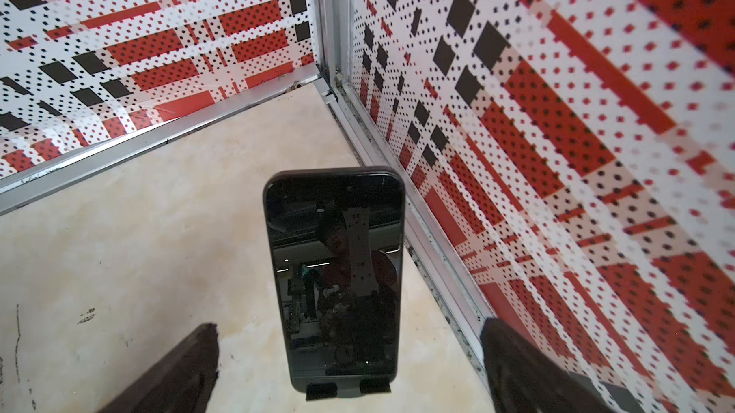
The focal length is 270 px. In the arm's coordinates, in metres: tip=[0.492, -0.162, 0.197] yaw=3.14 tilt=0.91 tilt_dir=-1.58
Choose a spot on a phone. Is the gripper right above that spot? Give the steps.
Phone: pixel (335, 275)
Going straight down, the gripper lands at: (346, 336)
Gap right in the image ~ -0.006 m
Gap up in the image ~ 0.028 m
Image right, in the arm's axes = (cos(yaw), sin(yaw)) = (cos(3.14), sin(3.14)) = (-1.000, 0.002)
Image up, in the arm's axes = (-sin(yaw), cos(yaw)) = (-0.002, -1.000)
Move = gap right * image right + gap up * image up = -0.006 * (-1.000, 0.002) + 0.028 * (-0.002, -1.000) = (0.006, -0.028) m
Goal = tip + move = (0.492, -0.162) + (0.006, -0.028) = (0.498, -0.190) m
Length of the move = sqrt(0.006**2 + (-0.028)**2) = 0.029 m
Lined up (within 0.02 m)? 0.029 >= 0.02, so no
